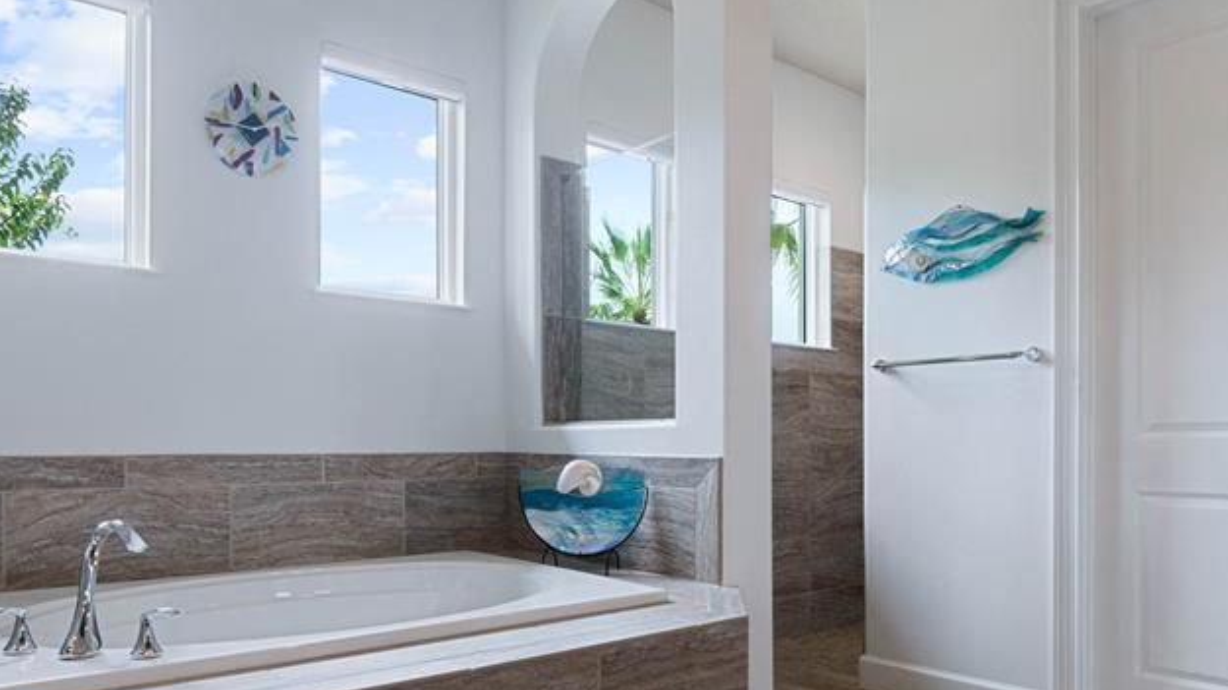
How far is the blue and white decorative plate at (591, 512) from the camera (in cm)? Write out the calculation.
Edges: (519, 503), (649, 503)
True size ≈ 38.1 cm
Apparent size = 649 − 519 = 130 px
Focal length ≈ 870 px
Distance = focal length × true size / apparent size = 870 × 38.1 / 130 = 255.0 cm
